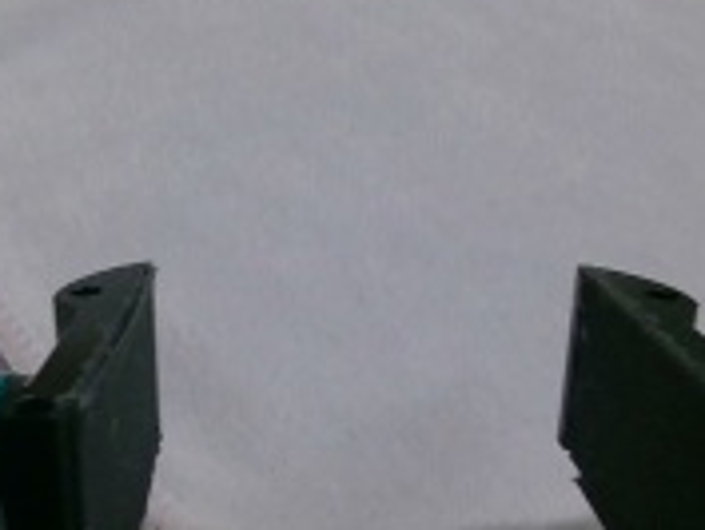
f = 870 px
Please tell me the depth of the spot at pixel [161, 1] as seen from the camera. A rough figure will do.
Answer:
Approx. 9 in.
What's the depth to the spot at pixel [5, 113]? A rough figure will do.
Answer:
Approx. 7 in.
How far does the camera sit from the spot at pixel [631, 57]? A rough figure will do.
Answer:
Approx. 11 in.
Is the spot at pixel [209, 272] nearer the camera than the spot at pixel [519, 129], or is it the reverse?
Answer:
The spot at pixel [209, 272].
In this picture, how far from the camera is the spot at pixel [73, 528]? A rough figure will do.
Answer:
Approx. 3 in.
